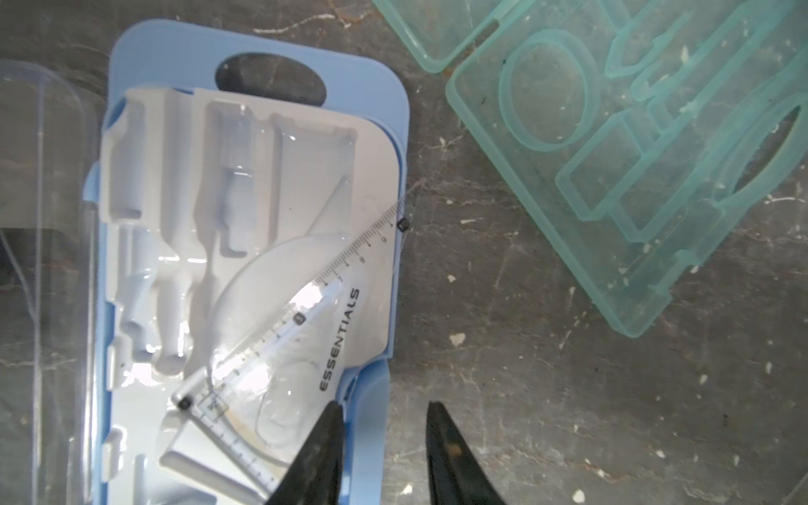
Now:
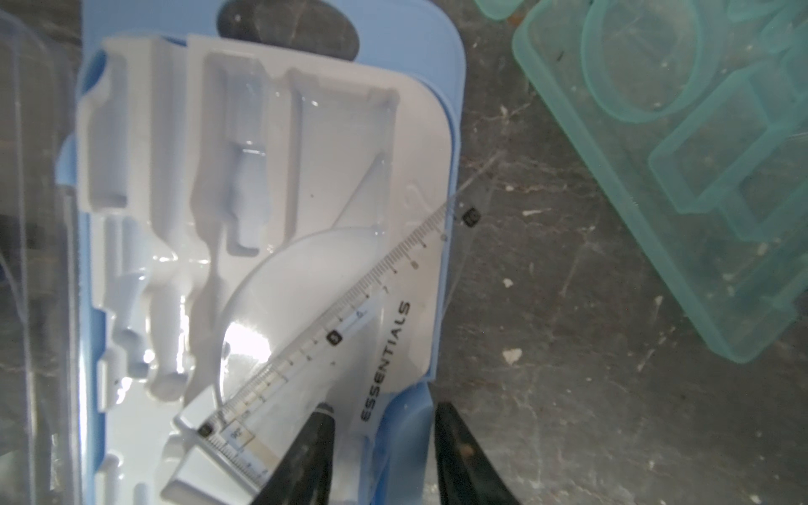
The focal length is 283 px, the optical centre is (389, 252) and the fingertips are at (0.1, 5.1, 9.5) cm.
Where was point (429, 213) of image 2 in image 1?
[376, 219]
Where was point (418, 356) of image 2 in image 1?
[373, 336]
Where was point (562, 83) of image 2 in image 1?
[485, 121]
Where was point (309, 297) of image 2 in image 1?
[286, 290]
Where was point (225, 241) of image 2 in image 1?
[218, 245]
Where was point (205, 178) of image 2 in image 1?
[204, 195]
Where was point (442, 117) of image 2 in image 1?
[391, 148]
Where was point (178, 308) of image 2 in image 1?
[179, 300]
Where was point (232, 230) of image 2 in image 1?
[224, 237]
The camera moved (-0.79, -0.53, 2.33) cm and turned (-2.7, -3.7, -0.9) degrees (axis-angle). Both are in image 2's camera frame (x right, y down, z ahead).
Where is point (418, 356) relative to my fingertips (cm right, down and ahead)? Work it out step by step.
In image 1: (373, 336)
Lens distortion: small
With the camera's turn undone = (373, 336) rotated by (2.7, 3.7, 0.9) degrees = (390, 321)
Parallax in y = 321 - 356 = -35 px
Pixels from centre = 321 - 252 = 69 px
Depth = (focal length × move down - pixels from centre × move ahead) / parallax = (283 × (-0.53) - 69 × 2.33) / (-35) = (-149.99 - 160.77) / (-35) = -310.76 / (-35) = 8.9 cm
Right of the camera ≈ 0.9 cm
Down from the camera ≈ 3.0 cm
From the fingertips = (right, down, depth) - fingertips = (0.9, 3.0, 8.9) - (0.1, 5.1, 9.5) = (0.8, -2.1, -0.6) cm
Between the fingers? no
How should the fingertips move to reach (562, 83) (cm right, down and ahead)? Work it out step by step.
In image 1: (485, 121)
Lens distortion: small
With the camera's turn undone = (485, 121) rotated by (2.7, 3.7, 0.9) degrees = (511, 103)
Parallax in x = 511 - 562 = -51 px
Pixels from centre = 511 - 389 = 122 px
Depth = (focal length × move right - pixels from centre × move ahead) / parallax = (283 × (-0.79) - 122 × 2.33) / (-51) = (-223.57 - 284.26) / (-51) = -507.83 / (-51) = 10.0 cm
Right of the camera ≈ 6.1 cm
Down from the camera ≈ -5.6 cm
From the fingertips = (right, down, depth) - fingertips = (6.1, -5.6, 10.0) - (0.1, 5.1, 9.5) = (6.0, -10.7, 0.5) cm
Between the fingers? no
